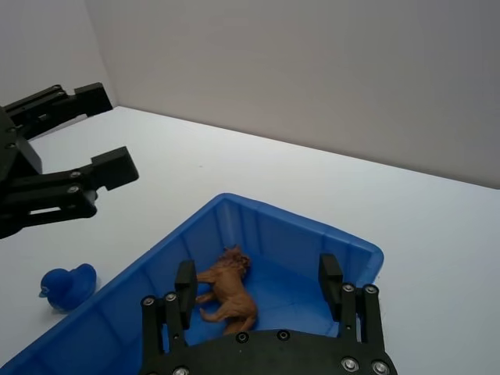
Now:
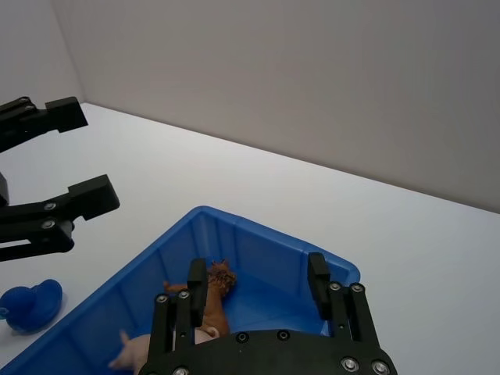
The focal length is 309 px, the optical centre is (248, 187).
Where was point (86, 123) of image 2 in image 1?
[111, 108]
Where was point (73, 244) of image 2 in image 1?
[95, 210]
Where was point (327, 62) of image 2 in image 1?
[349, 49]
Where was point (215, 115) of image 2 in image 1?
[238, 110]
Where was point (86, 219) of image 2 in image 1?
[108, 189]
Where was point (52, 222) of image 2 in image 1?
[76, 187]
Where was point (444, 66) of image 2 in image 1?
[473, 42]
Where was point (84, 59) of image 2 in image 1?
[115, 64]
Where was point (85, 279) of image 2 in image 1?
[116, 265]
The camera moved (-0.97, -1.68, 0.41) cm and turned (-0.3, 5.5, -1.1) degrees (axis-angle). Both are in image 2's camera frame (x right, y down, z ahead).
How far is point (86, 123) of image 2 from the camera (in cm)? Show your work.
Same point in image 1: (111, 108)
Lens distortion: small
Without the rotation = (111, 108) rotated by (0.3, -5.5, 1.1) degrees = (75, 99)
Parallax in y = 99 − 123 = -24 px
Pixels from centre = 99 − 187 = -88 px
Depth = (focal length × move down − pixels from centre × move ahead) / parallax = (309 × (-1.68) − (-88) × 0.41) / (-24) = (-519.12 − (-36.08)) / (-24) = -483.04 / (-24) = 20.1 cm
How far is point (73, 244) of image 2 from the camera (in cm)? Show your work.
Same point in image 1: (95, 210)
Lens distortion: small
Without the rotation = (95, 210) rotated by (0.3, -5.5, 1.1) degrees = (56, 206)
Parallax in y = 206 − 244 = -38 px
Pixels from centre = 206 − 187 = 19 px
Depth = (focal length × move down − pixels from centre × move ahead) / parallax = (309 × (-1.68) − 19 × 0.41) / (-38) = (-519.12 − 7.79) / (-38) = -526.91 / (-38) = 13.9 cm
